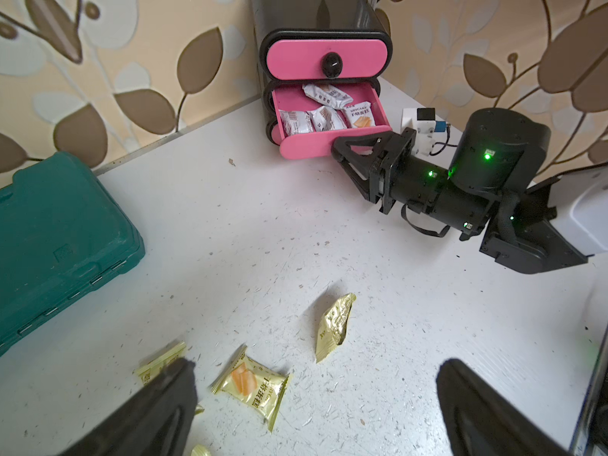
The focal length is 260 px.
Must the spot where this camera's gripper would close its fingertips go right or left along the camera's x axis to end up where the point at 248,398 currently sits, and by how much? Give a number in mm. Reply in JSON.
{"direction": "left", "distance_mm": 66}

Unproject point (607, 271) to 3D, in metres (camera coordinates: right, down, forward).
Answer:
(0.516, 0.070, 0.402)

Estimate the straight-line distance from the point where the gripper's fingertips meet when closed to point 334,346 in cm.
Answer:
20.2

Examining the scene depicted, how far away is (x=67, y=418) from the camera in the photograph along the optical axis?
0.28 meters

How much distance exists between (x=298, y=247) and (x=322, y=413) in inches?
7.84

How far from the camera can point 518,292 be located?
37.6 centimetres

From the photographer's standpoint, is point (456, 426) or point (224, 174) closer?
point (456, 426)

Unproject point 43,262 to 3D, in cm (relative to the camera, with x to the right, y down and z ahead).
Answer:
(-29.0, 3.6, 30.3)

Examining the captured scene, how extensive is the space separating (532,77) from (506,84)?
0.138ft

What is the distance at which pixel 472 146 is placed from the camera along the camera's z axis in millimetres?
228

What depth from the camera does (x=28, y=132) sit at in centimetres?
37.1

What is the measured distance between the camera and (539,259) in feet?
0.78

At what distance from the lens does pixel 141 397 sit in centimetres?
7.6

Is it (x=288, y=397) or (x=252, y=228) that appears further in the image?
(x=252, y=228)

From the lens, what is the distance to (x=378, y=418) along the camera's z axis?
0.29 metres

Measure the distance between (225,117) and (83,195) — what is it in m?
0.27

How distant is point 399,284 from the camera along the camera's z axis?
37.1 centimetres

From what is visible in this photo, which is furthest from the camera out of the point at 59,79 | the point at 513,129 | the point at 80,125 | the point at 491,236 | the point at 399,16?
the point at 399,16

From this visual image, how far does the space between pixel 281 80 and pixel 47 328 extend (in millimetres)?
416

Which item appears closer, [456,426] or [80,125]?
[456,426]

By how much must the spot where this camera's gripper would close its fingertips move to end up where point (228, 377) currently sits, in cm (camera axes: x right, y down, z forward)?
(-8.8, 10.6, 19.4)

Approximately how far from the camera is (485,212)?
262 mm

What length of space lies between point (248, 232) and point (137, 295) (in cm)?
16.0

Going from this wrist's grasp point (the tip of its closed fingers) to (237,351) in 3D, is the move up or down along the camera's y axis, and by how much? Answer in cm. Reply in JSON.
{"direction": "down", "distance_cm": 9.2}

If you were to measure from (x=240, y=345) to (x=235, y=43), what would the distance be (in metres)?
0.49

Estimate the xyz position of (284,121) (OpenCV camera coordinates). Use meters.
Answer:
(-0.029, -0.148, 0.380)

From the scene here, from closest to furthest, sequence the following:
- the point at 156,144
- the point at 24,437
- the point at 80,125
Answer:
1. the point at 24,437
2. the point at 80,125
3. the point at 156,144
